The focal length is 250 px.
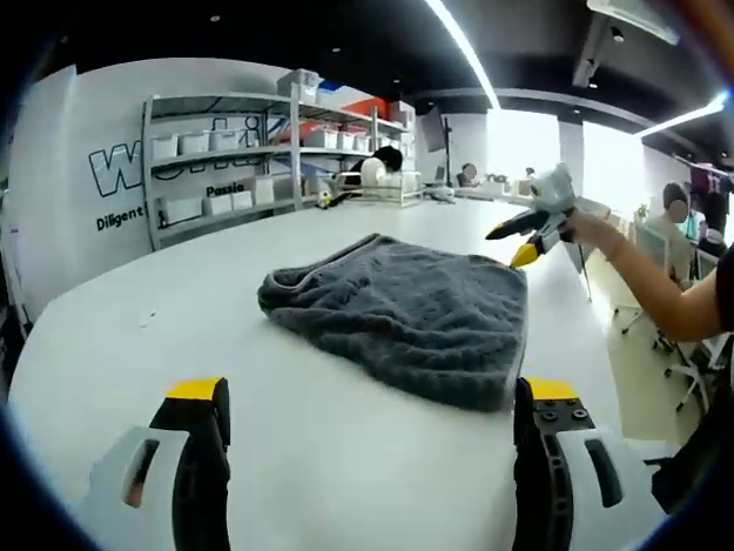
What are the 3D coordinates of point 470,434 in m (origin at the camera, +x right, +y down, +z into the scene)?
(0.075, 0.117, 0.144)

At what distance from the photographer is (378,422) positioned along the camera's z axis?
16.6 cm

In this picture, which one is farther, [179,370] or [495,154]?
[495,154]

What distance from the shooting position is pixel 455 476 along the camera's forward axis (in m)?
0.115

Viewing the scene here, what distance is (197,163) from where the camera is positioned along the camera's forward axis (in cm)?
196.8

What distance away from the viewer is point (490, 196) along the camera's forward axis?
9.339ft

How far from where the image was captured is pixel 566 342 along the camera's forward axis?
0.216 m

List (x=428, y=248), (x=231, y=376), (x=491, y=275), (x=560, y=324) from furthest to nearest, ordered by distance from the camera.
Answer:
(x=428, y=248) > (x=491, y=275) > (x=560, y=324) > (x=231, y=376)

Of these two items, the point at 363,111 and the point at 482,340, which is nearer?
the point at 482,340

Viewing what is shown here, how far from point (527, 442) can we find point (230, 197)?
102.58 inches

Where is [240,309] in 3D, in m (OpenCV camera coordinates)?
(-0.183, 0.049, 0.325)

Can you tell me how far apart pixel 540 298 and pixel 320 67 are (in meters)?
3.838

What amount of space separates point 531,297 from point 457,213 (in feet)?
2.603

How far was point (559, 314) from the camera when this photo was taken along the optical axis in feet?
0.884

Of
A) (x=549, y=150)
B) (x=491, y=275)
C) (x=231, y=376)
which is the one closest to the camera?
(x=231, y=376)

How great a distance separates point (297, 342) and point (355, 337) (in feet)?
0.225

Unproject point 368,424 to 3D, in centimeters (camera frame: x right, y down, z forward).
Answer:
(0.1, 11.2, 16.4)

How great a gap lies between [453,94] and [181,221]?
550.2 centimetres

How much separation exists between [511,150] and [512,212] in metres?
4.565

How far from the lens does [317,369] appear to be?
0.224 metres

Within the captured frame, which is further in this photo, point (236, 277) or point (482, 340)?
point (236, 277)

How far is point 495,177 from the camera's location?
3.222 m

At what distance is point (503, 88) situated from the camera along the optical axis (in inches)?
143.87
